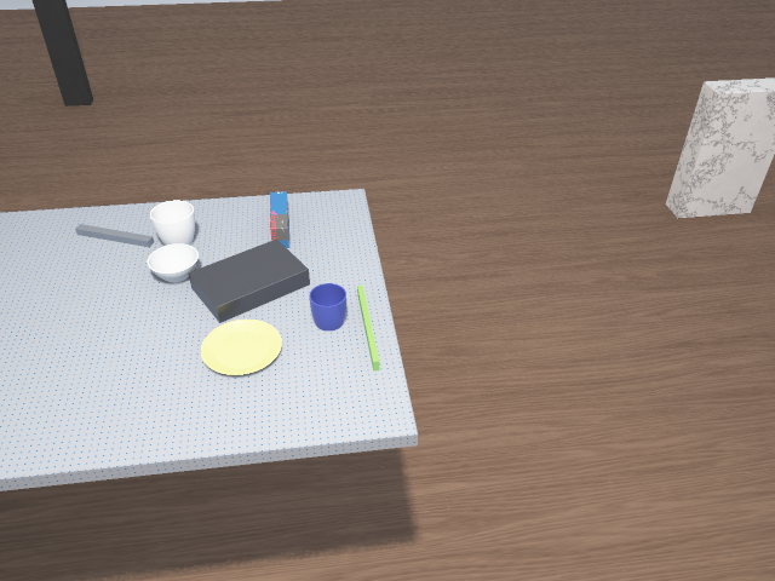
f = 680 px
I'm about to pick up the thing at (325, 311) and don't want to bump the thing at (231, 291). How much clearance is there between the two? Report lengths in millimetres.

76

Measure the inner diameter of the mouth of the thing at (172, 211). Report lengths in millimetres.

79

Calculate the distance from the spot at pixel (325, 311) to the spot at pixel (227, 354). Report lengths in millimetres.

177

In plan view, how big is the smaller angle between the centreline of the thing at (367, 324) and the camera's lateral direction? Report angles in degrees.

81

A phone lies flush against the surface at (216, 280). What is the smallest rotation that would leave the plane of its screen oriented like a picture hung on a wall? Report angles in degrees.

90

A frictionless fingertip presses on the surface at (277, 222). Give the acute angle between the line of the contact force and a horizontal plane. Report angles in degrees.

89

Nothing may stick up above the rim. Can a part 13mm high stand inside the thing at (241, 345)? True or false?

false

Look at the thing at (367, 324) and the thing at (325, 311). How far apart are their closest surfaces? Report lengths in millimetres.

28

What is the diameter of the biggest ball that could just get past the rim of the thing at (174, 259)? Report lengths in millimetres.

87

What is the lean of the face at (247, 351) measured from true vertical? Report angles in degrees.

90

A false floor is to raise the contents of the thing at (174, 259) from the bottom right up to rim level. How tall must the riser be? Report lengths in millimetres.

38

